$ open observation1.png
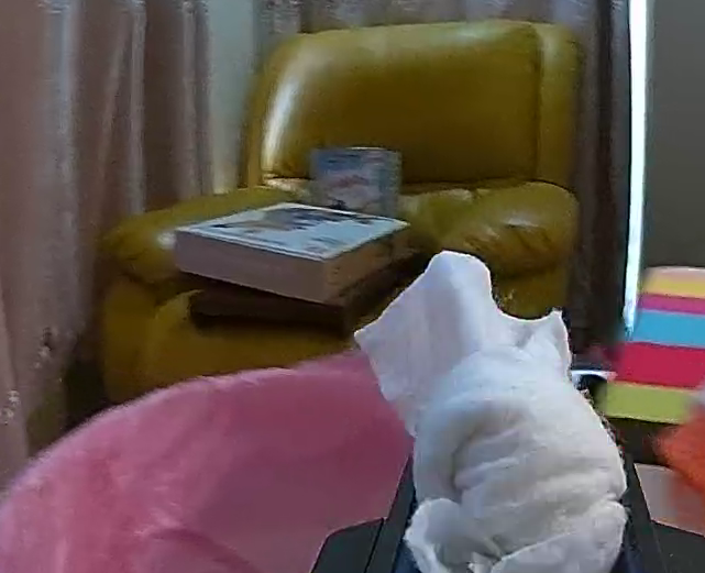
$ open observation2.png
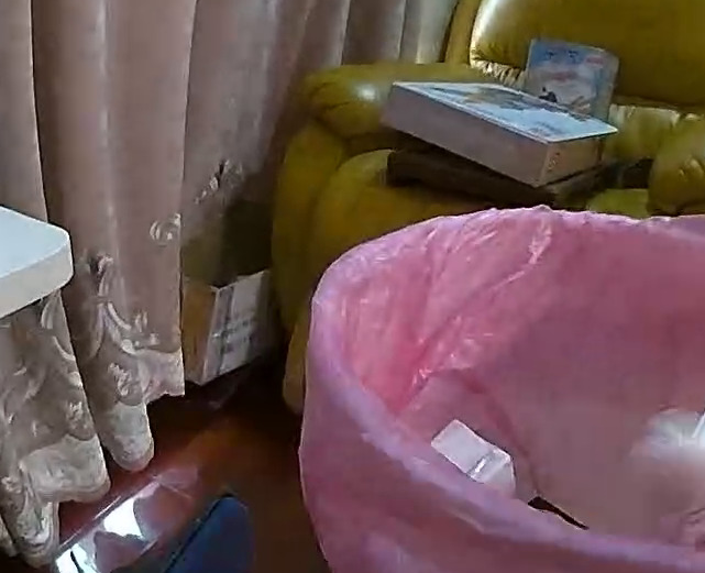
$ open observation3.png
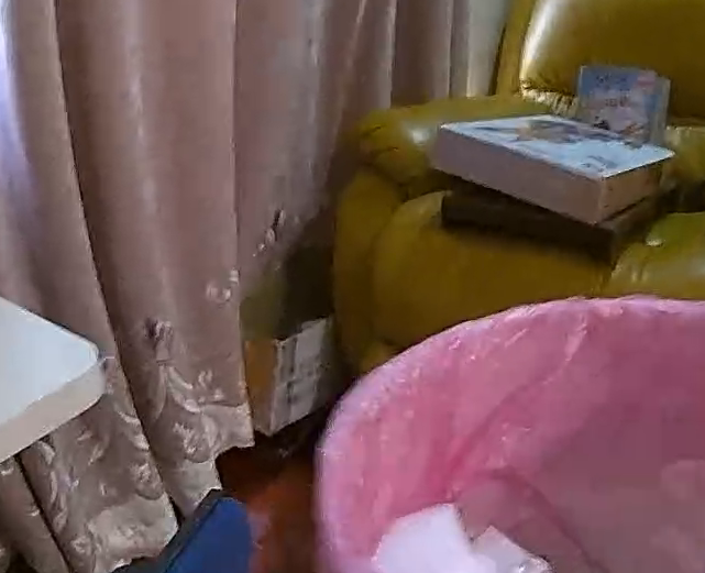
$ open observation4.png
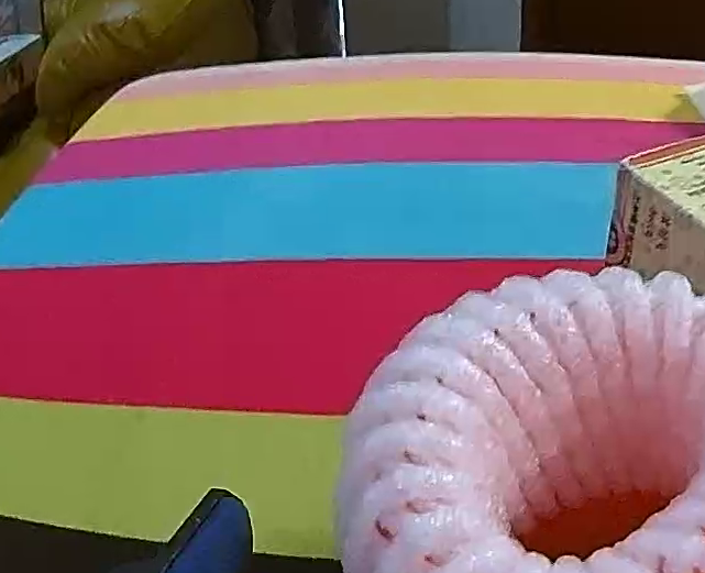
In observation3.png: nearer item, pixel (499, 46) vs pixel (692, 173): pixel (692, 173)
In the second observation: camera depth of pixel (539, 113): 1.11 metres
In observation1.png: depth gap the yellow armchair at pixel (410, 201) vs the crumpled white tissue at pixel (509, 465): 1.43 metres
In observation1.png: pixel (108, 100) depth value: 1.36 metres
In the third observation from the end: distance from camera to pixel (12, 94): 0.72 metres
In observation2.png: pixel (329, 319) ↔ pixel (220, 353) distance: 1.06 metres
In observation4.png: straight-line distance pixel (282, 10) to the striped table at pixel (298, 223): 1.44 metres
